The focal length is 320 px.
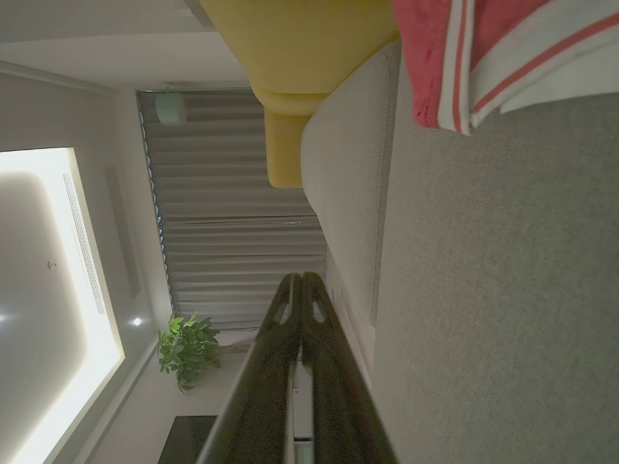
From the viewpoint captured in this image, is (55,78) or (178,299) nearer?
(55,78)

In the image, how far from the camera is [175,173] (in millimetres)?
3572

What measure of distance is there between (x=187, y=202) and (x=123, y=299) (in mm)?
1292

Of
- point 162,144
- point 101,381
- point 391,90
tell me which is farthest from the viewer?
point 162,144

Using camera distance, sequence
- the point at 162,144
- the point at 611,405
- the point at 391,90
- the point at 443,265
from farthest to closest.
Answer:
the point at 162,144, the point at 391,90, the point at 443,265, the point at 611,405

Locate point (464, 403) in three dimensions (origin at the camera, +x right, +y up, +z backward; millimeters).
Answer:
(102, -112, -202)

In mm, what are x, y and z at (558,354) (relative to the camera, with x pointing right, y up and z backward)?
(111, -55, -138)

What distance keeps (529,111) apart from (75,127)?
3.411 meters

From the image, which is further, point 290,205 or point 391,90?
point 290,205

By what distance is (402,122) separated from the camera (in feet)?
1.178

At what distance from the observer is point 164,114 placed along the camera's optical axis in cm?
291.3

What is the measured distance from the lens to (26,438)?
7.078ft

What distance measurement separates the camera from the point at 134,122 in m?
3.337

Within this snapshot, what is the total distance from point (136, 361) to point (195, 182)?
2.211 metres

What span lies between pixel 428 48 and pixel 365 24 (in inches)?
19.36

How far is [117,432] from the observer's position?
106.31 inches

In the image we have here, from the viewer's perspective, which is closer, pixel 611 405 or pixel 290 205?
pixel 611 405

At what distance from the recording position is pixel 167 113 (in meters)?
2.912

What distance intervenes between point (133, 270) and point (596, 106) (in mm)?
4156

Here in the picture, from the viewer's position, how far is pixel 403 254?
1.043 ft

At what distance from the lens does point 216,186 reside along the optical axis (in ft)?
11.936

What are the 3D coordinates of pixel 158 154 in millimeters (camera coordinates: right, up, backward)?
(-1657, 852, -3507)

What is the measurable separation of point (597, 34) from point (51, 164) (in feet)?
11.119
